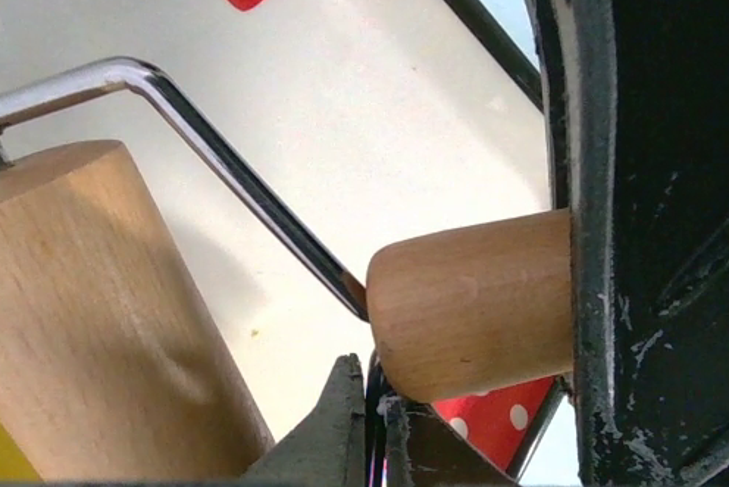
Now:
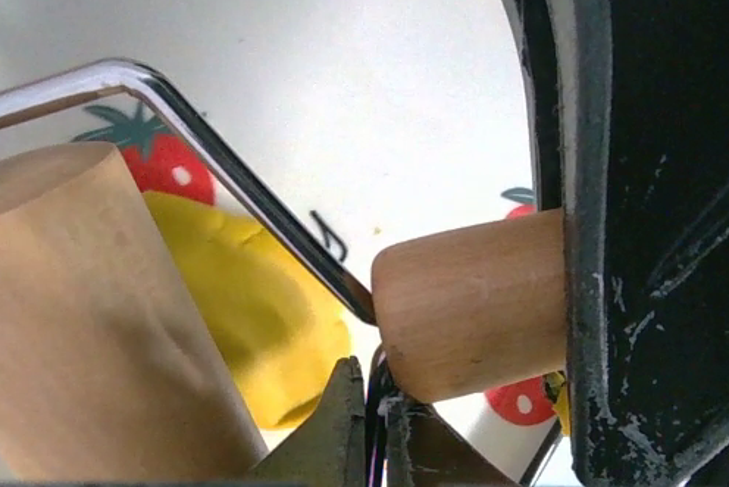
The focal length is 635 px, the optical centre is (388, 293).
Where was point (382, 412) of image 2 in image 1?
on the gripper
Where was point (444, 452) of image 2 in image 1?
on the gripper
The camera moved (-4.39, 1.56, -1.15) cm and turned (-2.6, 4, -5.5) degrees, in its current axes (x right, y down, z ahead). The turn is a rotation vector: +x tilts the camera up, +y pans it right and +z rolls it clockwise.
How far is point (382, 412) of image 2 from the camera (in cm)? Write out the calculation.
Same point in image 1: it moves with the camera, so can't triangulate
Estimated depth ≈ 11.0 cm
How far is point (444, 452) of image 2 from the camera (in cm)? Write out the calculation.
Same point in image 1: it moves with the camera, so can't triangulate
Estimated depth ≈ 9.1 cm
